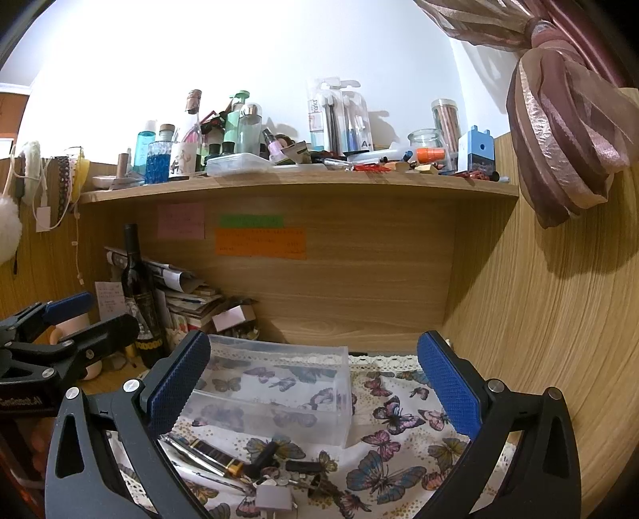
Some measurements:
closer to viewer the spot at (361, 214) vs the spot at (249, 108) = spot at (249, 108)
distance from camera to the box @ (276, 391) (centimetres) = 38.4
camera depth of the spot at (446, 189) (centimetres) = 26.6
